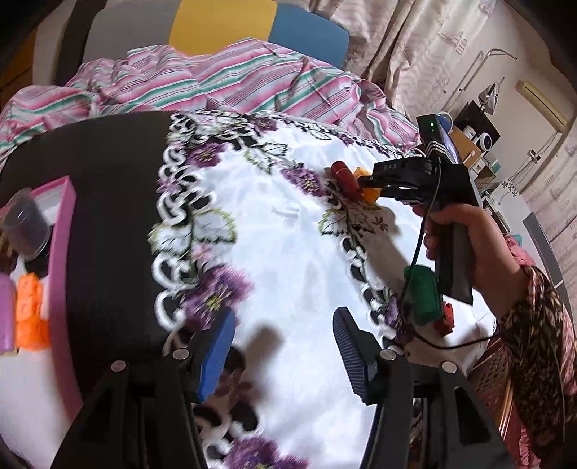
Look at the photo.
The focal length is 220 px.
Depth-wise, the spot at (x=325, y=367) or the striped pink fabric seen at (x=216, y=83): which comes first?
The spot at (x=325, y=367).
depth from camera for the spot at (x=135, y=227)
16.8 centimeters.
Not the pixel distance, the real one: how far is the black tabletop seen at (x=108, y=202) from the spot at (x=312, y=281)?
22.0 centimeters.
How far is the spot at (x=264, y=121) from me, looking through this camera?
35.0 centimeters.
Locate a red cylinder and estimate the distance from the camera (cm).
(x=344, y=177), 30.7 centimeters
